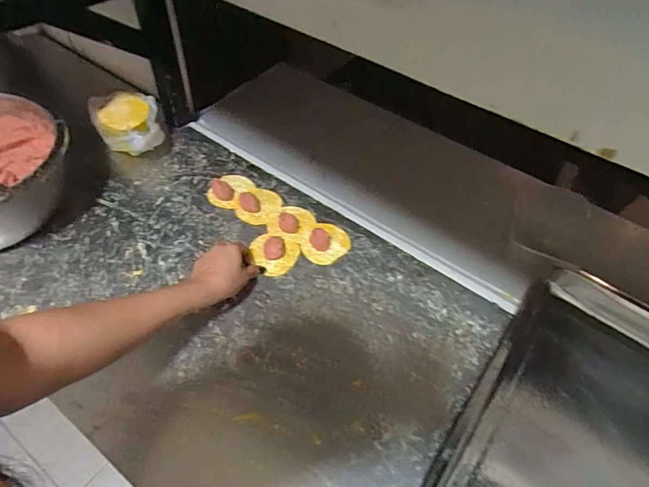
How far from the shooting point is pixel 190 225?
692mm

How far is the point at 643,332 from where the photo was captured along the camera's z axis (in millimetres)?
591

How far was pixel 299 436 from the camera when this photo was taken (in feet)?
1.626

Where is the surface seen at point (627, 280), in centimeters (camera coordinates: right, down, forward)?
(57.6, 7.1, 78.2)

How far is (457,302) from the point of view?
0.631 m

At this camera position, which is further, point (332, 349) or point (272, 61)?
point (272, 61)

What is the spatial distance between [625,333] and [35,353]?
73.5cm

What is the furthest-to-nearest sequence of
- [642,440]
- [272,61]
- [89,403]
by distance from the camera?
[272,61] > [642,440] > [89,403]

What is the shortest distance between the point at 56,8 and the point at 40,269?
1.274ft

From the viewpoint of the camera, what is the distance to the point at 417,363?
1.853ft

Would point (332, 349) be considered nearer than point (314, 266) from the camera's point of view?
Yes

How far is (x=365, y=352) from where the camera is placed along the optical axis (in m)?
0.566

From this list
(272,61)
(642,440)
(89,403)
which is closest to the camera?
(89,403)

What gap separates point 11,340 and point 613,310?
0.736m

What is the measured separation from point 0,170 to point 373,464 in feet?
2.319

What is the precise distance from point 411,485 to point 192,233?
0.480m

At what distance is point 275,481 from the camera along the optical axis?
466 mm

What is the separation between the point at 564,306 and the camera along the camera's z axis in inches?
24.71

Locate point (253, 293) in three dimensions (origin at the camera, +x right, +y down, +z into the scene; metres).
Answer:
(-0.106, 0.075, 0.616)

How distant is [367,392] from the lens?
53.1 centimetres

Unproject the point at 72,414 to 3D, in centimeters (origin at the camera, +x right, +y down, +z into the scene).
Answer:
(-31.0, 21.0, 50.5)

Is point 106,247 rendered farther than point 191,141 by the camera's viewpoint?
No

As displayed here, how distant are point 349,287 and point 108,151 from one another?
0.525m
